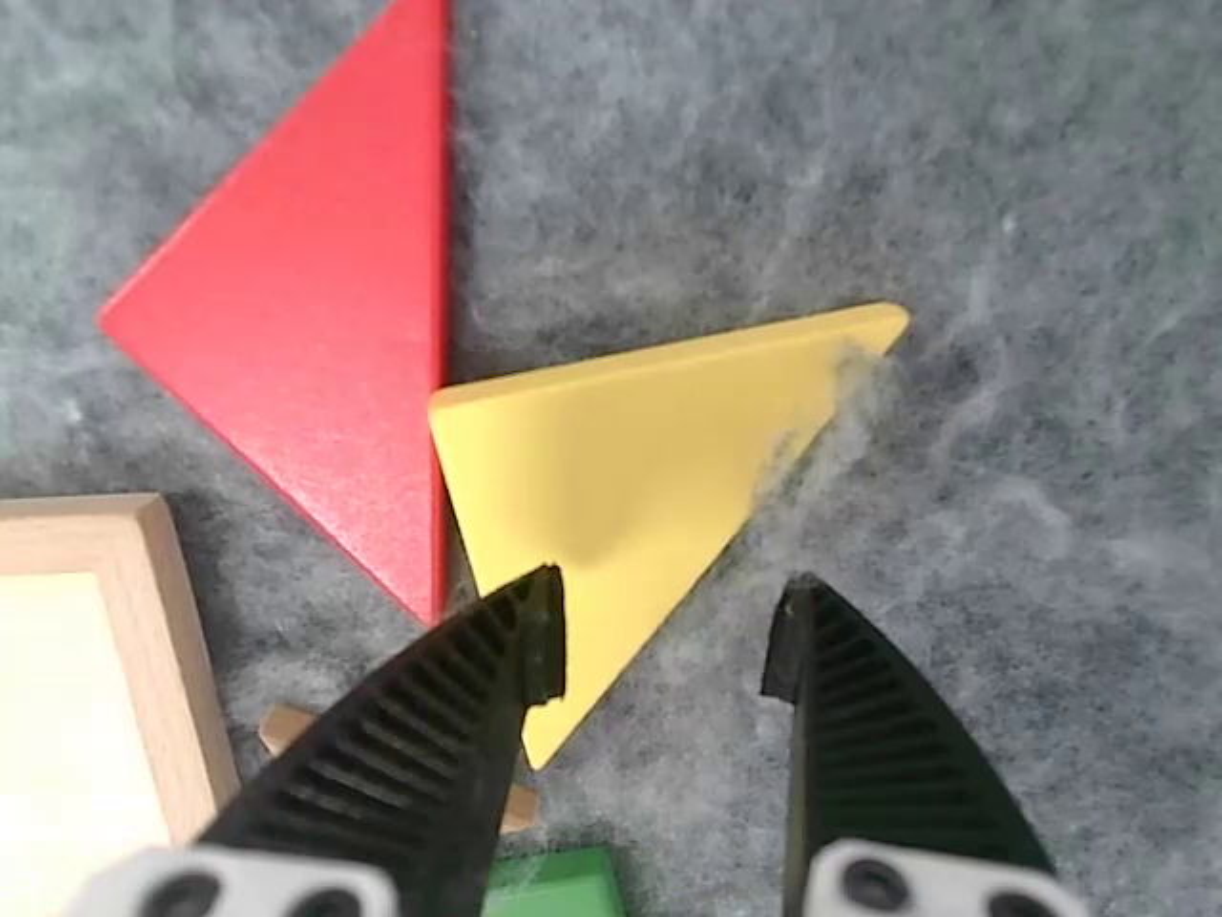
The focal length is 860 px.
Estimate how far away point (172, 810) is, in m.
0.153
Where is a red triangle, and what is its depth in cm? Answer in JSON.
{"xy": [287, 314], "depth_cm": 13.0}
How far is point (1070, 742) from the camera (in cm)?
15.1
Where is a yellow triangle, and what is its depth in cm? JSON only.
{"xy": [617, 469], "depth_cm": 13.2}
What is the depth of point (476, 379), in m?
0.136
